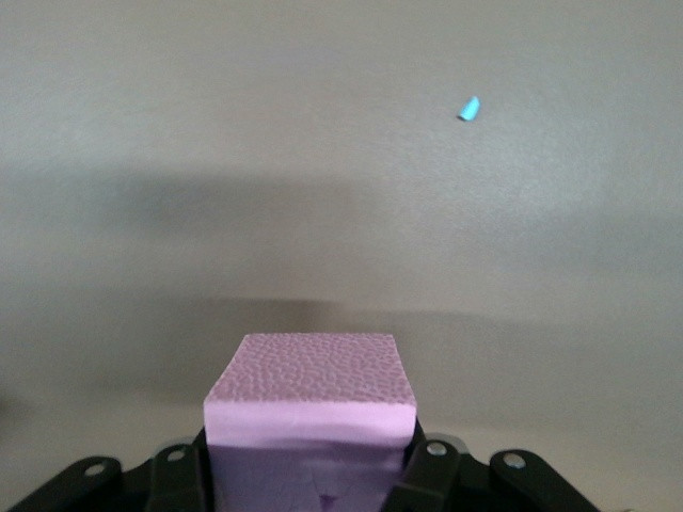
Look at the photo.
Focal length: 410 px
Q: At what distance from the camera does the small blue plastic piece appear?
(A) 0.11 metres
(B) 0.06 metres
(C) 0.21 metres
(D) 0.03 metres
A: (C) 0.21 metres
